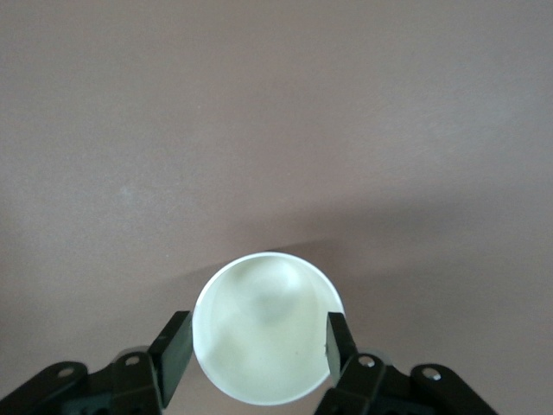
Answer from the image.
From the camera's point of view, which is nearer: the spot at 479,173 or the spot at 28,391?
spot at 28,391
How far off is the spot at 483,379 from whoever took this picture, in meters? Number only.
0.263
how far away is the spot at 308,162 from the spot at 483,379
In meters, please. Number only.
0.220
